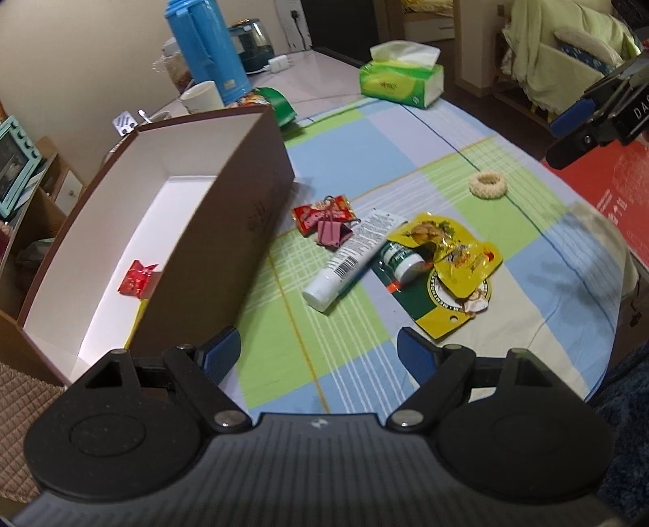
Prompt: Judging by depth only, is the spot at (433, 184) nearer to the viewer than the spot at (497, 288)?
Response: nope

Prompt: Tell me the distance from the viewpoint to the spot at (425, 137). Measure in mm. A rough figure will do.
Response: around 413 mm

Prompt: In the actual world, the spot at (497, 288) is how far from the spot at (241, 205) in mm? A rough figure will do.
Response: around 266 mm

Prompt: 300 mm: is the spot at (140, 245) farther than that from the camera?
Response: yep

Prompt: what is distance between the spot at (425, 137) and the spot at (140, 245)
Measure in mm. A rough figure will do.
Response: around 458 mm

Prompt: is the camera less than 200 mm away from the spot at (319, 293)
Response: nope

